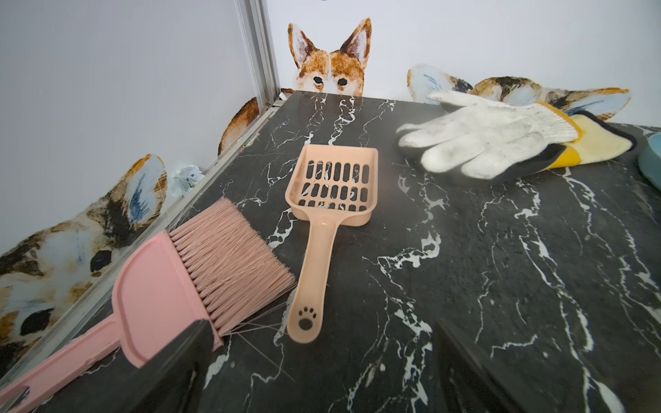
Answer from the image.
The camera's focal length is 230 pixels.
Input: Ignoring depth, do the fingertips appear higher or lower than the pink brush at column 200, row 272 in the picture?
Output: Lower.
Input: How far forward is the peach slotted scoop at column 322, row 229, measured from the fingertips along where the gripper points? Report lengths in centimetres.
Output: 10.1
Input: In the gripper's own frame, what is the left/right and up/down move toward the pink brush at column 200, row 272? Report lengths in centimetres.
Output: left 10.2, then down 4.5
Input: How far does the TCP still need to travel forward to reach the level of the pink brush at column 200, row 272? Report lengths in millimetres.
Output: 82
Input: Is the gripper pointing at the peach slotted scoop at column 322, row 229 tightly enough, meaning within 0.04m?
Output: Yes.
